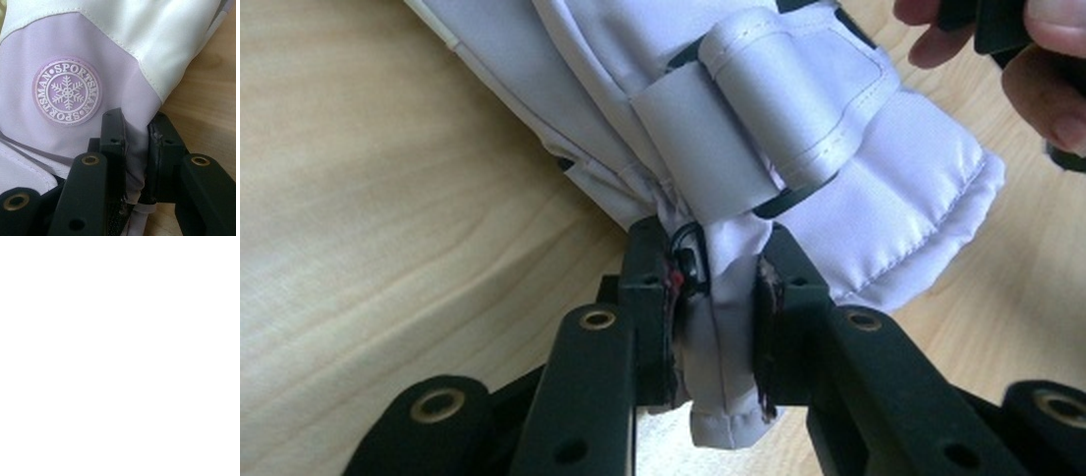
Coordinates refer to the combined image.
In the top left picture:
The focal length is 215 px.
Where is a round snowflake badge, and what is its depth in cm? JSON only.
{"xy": [67, 91], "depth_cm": 9.0}
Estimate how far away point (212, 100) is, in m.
0.14
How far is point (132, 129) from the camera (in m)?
0.09
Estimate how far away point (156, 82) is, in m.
0.09
